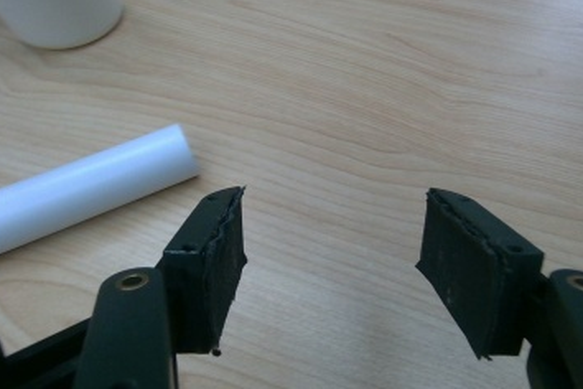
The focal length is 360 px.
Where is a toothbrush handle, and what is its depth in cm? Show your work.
Pixel: (69, 192)
Edges: (56, 168), (77, 221)
Apparent size = √((77 − 56)² + (221 − 168)²) = 57 px
Actual size ≈ 2.5 cm
Depth = focal length × actual size ÷ apparent size = 360 × 2.5 ÷ 57 = 15.8 cm
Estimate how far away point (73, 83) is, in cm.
21.3
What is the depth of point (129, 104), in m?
0.202
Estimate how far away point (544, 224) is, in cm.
16.0
